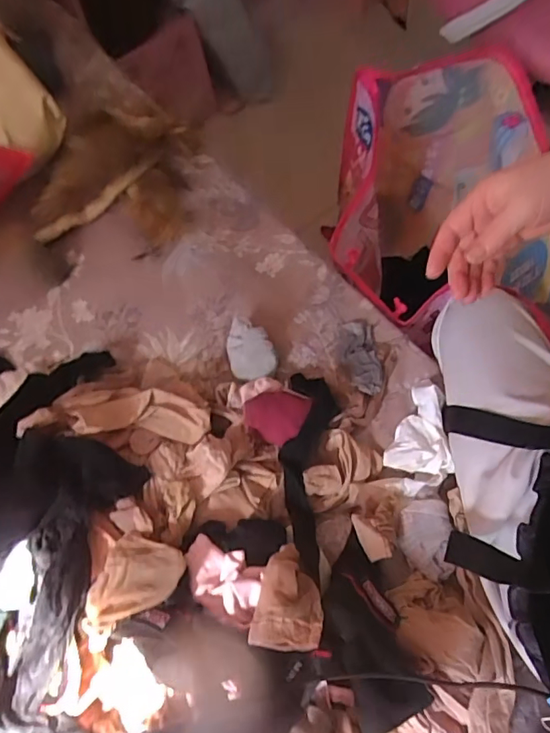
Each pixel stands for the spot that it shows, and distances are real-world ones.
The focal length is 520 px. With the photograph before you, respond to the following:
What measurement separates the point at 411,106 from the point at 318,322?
1.462 ft

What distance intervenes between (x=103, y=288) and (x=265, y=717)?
582 millimetres

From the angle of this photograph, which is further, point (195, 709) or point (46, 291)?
point (46, 291)

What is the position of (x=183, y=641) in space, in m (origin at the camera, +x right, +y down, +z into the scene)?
(-0.080, 0.239, 0.430)

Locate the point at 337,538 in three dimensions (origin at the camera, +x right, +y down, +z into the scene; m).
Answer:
(0.073, 0.199, 0.574)

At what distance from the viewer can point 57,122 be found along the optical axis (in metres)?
0.812

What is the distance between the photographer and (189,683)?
0.416 meters

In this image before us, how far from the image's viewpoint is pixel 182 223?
0.799 m

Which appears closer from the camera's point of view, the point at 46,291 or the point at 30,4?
the point at 46,291

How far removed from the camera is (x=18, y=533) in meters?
0.492

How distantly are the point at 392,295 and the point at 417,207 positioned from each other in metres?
0.209

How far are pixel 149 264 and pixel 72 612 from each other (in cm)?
46.7

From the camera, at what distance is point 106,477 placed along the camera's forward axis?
51.9cm

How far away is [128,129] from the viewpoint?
82.0 cm

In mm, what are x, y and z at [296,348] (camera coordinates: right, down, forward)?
(31, -19, 683)

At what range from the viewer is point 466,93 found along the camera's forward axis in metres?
0.927

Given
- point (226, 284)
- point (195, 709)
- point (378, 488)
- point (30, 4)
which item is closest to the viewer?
point (195, 709)

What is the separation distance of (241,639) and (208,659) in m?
0.032

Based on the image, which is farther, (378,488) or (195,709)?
(378,488)

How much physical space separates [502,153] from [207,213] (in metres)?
0.467

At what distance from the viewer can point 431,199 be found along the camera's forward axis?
3.555 ft

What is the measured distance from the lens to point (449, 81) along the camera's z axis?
0.905 m

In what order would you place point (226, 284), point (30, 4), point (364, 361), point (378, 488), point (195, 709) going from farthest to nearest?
point (30, 4)
point (226, 284)
point (364, 361)
point (378, 488)
point (195, 709)
